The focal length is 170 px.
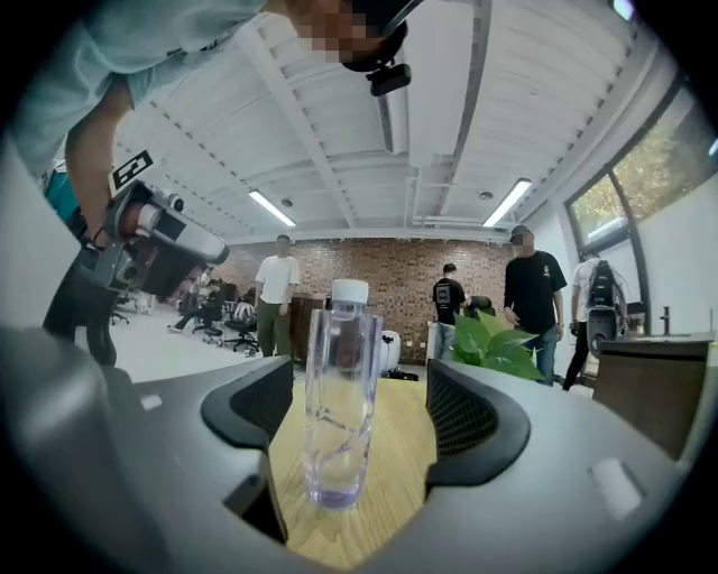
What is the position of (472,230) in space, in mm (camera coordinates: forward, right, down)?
(3208, 2501, -1129)

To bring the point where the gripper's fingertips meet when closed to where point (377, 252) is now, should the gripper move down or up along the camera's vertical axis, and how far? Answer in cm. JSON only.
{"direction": "up", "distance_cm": 67.8}

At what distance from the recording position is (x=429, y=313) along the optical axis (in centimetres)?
312.7

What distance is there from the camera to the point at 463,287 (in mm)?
3070

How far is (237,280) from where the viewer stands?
4.26m

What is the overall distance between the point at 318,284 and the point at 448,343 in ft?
9.20

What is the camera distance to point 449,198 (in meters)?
2.65

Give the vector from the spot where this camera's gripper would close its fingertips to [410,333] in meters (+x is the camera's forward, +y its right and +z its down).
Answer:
(3.031, 1.007, 0.958)

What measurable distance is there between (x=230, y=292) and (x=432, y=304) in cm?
529.1

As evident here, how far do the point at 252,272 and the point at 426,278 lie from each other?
436.0 cm

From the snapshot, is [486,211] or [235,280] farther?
[235,280]

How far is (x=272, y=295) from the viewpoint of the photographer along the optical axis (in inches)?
84.12

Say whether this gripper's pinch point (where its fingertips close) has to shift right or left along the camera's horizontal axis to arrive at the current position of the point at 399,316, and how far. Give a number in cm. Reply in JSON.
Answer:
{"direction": "right", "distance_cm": 81.9}

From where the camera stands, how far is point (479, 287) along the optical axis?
2992mm

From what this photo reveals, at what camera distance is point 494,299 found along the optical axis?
2.87 meters

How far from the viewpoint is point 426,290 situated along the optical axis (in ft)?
10.56

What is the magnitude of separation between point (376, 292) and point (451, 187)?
2362mm

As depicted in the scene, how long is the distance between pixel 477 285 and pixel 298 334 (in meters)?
3.40

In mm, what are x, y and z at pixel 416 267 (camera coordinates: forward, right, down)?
(3347, 1189, -296)

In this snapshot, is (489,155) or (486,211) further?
(486,211)

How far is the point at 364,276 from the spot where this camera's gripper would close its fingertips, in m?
3.43

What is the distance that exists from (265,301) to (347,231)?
2.45 meters

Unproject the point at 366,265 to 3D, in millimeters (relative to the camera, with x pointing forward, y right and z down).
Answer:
(3573, 161, -356)

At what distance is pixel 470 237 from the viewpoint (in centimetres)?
319.5

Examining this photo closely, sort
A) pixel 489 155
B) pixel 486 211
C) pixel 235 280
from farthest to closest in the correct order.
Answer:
pixel 235 280, pixel 486 211, pixel 489 155

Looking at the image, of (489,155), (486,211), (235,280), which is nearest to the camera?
(489,155)
